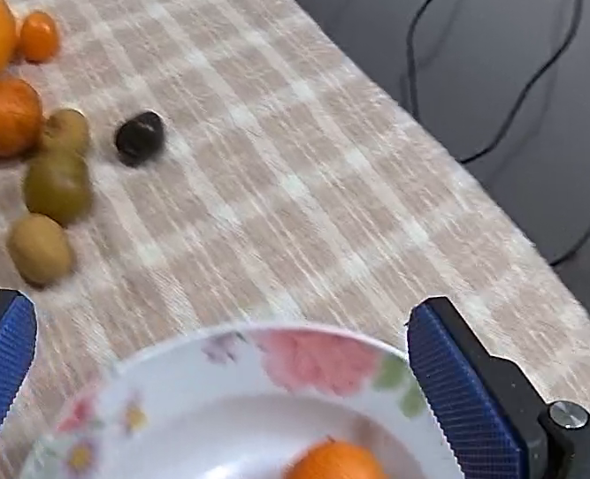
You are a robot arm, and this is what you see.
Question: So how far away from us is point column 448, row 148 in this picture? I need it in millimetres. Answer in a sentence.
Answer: Point column 448, row 148 has a depth from the camera of 538 millimetres.

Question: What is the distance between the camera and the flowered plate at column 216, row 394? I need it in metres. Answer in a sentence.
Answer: The estimated depth of the flowered plate at column 216, row 394 from the camera is 0.196 metres.

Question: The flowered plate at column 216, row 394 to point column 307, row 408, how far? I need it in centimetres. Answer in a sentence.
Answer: The 3D distance between the flowered plate at column 216, row 394 and point column 307, row 408 comes to 3.5 centimetres.

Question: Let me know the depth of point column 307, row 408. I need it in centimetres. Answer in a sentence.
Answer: The range from the camera to point column 307, row 408 is 20.3 centimetres.

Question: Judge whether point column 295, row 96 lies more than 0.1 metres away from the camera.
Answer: Yes.

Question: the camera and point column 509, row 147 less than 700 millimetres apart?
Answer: Yes.

